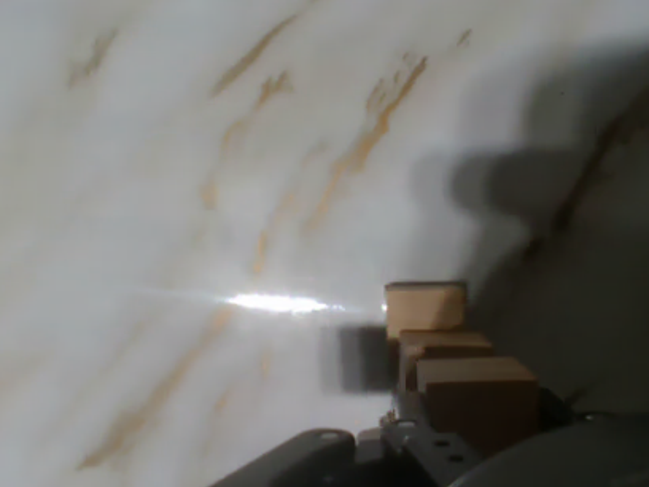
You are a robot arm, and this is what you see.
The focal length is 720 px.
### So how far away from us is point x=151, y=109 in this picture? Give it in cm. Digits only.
31.3

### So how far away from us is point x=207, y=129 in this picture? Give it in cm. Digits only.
31.2

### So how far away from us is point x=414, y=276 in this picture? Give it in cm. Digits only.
30.7

